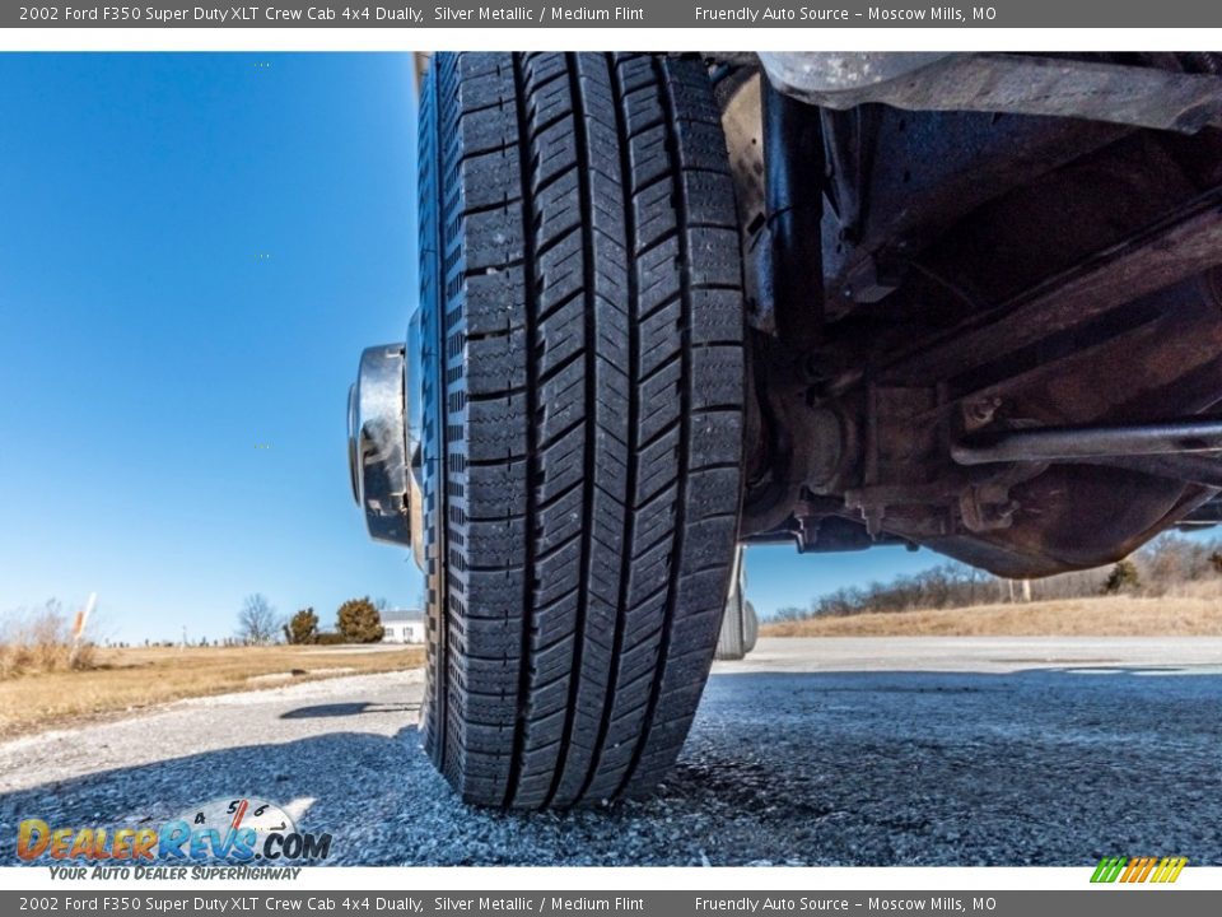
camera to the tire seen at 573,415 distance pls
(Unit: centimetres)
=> 85.2 cm
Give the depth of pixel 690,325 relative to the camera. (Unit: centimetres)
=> 87.0 cm
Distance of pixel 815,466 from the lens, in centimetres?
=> 117.1 cm
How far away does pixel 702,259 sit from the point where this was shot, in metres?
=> 0.877 m
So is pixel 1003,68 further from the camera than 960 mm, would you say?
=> No
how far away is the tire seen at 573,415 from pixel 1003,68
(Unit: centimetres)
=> 41.4 cm
